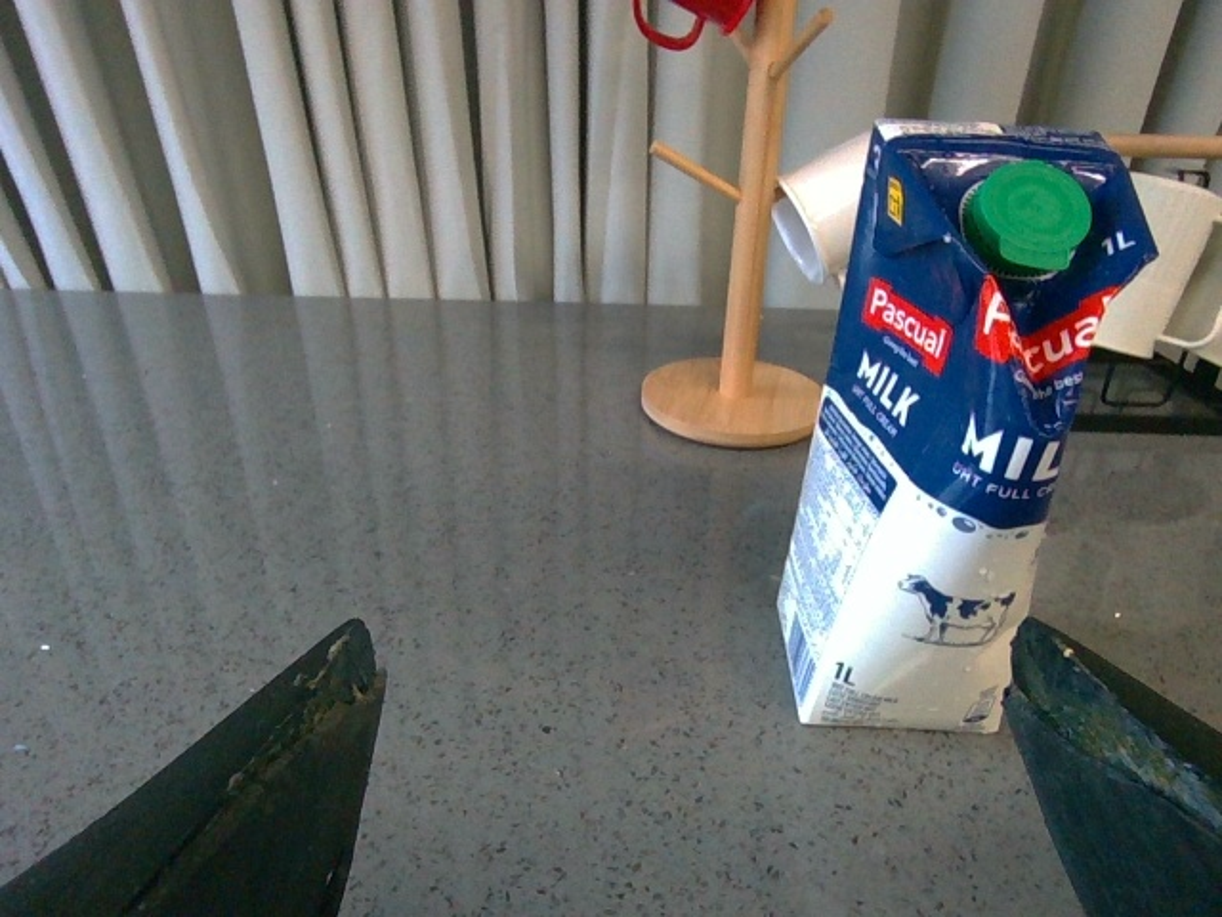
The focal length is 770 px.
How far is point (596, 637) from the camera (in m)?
0.323
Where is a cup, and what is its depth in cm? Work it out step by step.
Position in the image: (816, 211)
Endpoints: (804, 274), (825, 153)
Span in the image = √((825 - 804)² + (274 - 153)²) = 123 px
Real span ≈ 7.0 cm
Depth = focal length · real span / span in the image = 770 · 7.0 / 123 = 43.8 cm
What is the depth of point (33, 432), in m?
0.461
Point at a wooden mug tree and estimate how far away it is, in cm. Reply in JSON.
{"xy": [745, 402], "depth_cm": 50.0}
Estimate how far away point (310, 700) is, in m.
0.080
